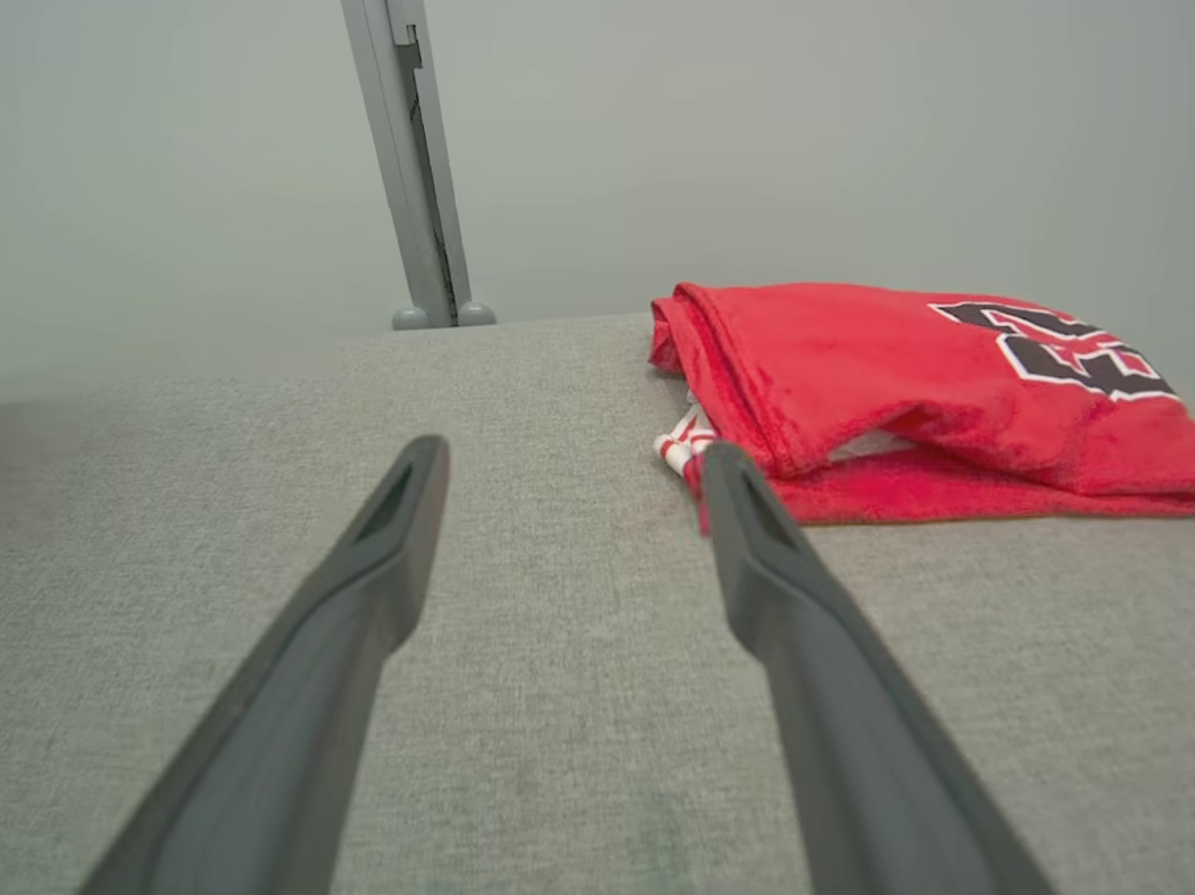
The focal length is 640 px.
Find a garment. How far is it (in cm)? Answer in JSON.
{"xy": [918, 405], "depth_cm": 21.9}
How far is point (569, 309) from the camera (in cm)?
68.3
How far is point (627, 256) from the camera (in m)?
0.65
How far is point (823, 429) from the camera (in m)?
0.22
